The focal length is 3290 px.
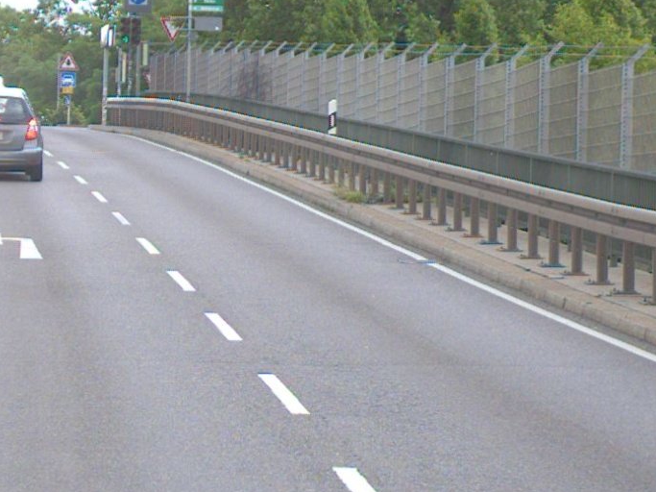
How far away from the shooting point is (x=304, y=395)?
67.5ft

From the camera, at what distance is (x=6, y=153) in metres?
55.2

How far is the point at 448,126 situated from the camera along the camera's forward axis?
165ft

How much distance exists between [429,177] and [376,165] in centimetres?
678

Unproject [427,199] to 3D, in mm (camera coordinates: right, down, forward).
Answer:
(1390, -645, 45891)

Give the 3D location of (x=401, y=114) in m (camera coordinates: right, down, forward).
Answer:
(1.26, -2.20, 55.74)

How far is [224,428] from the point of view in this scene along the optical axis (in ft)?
59.9

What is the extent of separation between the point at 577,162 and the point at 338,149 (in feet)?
65.5

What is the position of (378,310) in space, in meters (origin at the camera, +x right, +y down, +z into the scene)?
(0.44, 0.56, 28.74)

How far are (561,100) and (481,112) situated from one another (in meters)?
6.63

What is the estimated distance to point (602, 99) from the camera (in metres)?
38.1

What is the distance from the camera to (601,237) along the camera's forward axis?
119ft

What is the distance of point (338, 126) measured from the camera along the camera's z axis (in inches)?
2441

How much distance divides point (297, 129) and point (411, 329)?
1409 inches

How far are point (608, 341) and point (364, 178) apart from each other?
2323 centimetres

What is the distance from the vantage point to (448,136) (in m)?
48.6

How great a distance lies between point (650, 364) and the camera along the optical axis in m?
23.9
